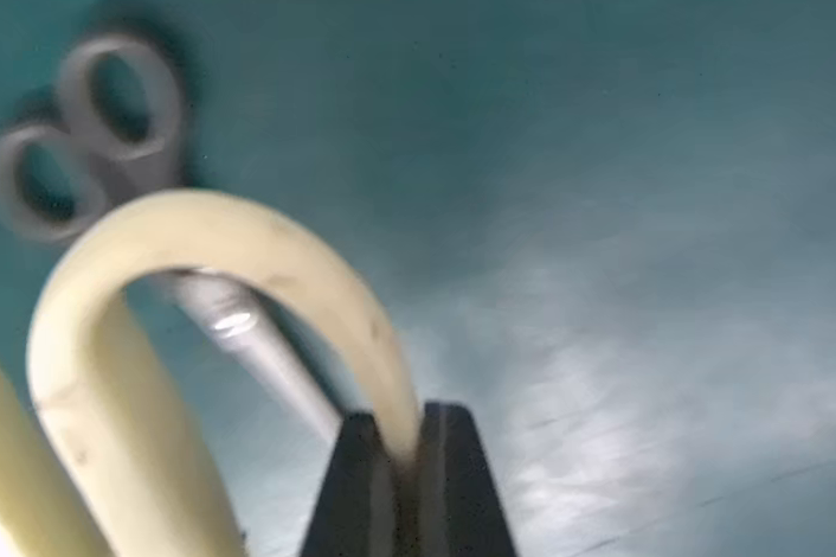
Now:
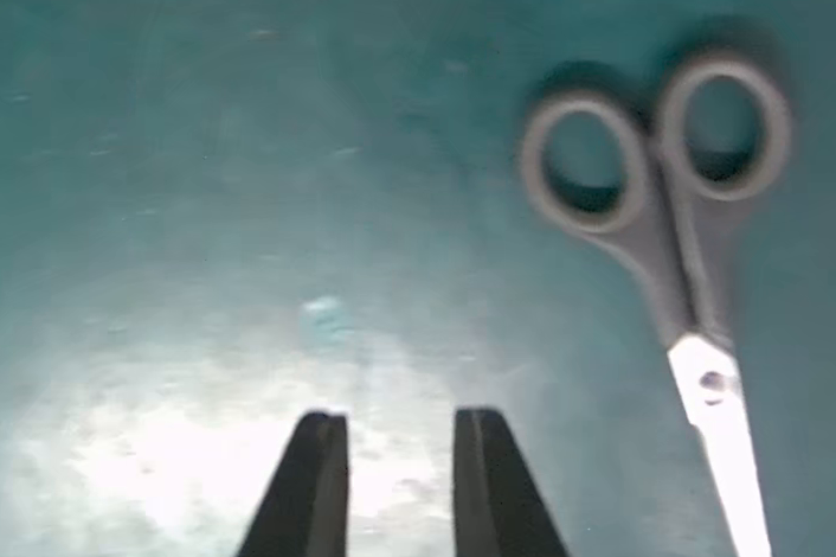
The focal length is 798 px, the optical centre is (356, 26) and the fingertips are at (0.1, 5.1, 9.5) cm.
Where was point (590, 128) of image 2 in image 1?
[37, 151]
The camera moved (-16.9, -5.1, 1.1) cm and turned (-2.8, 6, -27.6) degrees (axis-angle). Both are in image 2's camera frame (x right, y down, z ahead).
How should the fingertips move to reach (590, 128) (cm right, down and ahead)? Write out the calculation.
Match in image 1: (37, 151)
Lens distortion: small
Corrected for the turn = (37, 151) rotated by (2.8, -6, 27.6) degrees = (-75, -72)
Parallax in x = -75 - 590 = -665 px
Pixels from centre = -75 - 356 = -431 px
Depth = (focal length * move right - pixels from centre * move ahead) / parallax = (798 * (-16.9) - (-431) * 1.1) / (-665) = (-13486.2 - (-474.1)) / (-665) = -13012.1 / (-665) = 19.6 cm
Right of the camera: about 5.7 cm
Down from the camera: about 2.3 cm
From the fingertips = (right, down, depth) - fingertips = (5.7, 2.3, 19.6) - (0.1, 5.1, 9.5) = (5.6, -2.8, 10.1) cm
Between the fingers? no
